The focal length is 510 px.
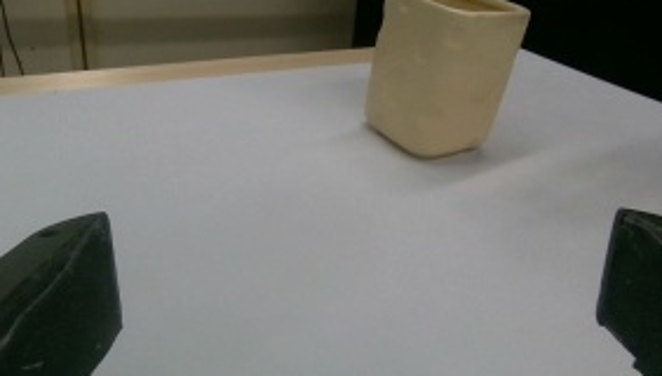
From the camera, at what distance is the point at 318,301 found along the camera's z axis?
0.242 metres

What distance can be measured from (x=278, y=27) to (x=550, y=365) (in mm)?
1673

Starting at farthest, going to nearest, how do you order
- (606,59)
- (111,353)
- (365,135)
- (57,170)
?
1. (606,59)
2. (365,135)
3. (57,170)
4. (111,353)

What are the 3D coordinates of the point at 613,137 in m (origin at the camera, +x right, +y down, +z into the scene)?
(0.263, -0.047, 0.486)

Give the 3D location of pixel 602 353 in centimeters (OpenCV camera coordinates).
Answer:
(12.7, 7.8, 24.2)

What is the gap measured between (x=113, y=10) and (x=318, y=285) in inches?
55.63

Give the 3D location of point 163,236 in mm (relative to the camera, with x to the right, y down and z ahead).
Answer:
(-89, 25, 264)

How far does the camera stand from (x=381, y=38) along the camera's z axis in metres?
0.379

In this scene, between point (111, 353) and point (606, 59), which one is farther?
point (606, 59)

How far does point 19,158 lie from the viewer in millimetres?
306

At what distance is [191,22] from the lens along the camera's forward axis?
1.561 metres

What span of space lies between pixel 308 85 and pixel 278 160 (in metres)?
0.152

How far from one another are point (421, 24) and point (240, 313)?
226mm

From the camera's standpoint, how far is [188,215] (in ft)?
0.931

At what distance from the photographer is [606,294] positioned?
9.0 centimetres

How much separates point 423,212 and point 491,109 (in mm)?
118

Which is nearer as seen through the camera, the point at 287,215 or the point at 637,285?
the point at 637,285

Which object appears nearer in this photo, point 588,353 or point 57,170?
point 588,353

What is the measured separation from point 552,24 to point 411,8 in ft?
2.952

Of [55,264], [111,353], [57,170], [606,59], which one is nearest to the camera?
[55,264]

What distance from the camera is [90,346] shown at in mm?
77

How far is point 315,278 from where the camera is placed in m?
0.256

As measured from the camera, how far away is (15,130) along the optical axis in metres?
0.333
